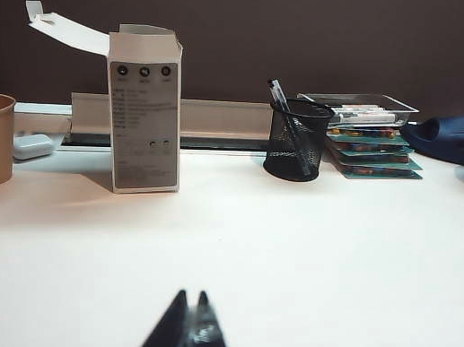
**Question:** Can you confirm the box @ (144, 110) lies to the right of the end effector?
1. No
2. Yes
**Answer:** 1.

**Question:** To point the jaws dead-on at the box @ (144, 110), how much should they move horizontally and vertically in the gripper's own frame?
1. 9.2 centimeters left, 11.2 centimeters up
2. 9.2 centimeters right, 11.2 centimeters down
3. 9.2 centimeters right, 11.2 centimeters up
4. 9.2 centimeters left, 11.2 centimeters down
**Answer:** 4.

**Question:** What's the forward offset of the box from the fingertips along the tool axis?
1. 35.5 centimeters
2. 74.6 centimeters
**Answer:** 1.

